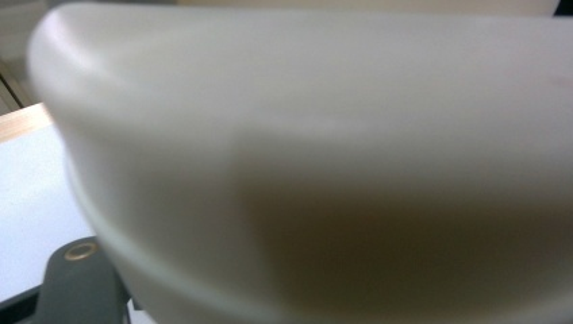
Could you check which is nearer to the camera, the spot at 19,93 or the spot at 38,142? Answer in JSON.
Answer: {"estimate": "spot at 38,142"}
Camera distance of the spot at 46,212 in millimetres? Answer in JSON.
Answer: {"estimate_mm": 159}
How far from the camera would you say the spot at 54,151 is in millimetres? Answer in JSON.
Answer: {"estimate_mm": 201}
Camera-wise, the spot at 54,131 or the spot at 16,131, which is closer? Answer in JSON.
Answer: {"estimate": "spot at 54,131"}
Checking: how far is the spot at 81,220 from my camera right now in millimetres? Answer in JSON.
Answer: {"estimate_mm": 155}
